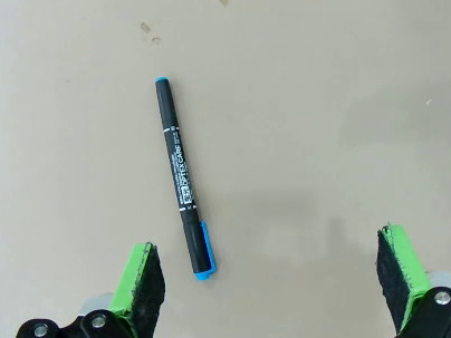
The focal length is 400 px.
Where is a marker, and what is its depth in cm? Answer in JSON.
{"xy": [195, 228], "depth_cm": 24.4}
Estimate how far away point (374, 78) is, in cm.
24.4
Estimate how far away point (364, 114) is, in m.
0.243
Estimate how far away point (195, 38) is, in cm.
26.6
